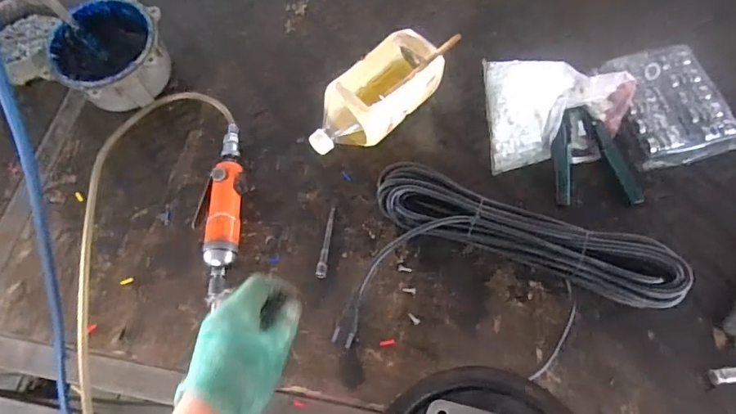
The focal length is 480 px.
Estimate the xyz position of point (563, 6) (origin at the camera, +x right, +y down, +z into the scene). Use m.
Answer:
(0.320, -0.329, 0.790)

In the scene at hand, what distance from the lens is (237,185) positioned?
24.90 inches

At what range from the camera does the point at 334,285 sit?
599 mm

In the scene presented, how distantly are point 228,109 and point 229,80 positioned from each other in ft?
0.203

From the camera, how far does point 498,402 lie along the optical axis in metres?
0.302

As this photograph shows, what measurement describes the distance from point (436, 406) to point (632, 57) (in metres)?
0.646

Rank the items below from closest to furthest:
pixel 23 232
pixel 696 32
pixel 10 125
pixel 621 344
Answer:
pixel 10 125 → pixel 621 344 → pixel 23 232 → pixel 696 32

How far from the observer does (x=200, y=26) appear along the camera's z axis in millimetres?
776

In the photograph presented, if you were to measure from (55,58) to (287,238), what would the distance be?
0.419m

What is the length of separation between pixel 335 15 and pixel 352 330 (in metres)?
0.514

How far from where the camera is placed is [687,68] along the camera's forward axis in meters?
0.695

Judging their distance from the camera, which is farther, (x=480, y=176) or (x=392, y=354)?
(x=480, y=176)

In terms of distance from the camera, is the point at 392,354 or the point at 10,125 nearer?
the point at 10,125

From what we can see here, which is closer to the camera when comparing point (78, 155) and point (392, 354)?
point (392, 354)

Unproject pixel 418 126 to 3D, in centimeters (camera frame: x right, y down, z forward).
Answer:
(7.2, -11.6, 69.3)

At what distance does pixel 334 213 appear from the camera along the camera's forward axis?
64.0 centimetres

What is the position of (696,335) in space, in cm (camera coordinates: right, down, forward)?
(39.6, 15.5, 58.1)

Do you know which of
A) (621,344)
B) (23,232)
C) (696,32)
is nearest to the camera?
(621,344)

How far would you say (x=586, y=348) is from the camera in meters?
0.561

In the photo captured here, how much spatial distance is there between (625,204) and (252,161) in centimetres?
51.1

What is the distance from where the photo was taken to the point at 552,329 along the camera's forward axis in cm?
57.4

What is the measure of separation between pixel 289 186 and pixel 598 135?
0.429m

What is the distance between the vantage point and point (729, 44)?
762 mm
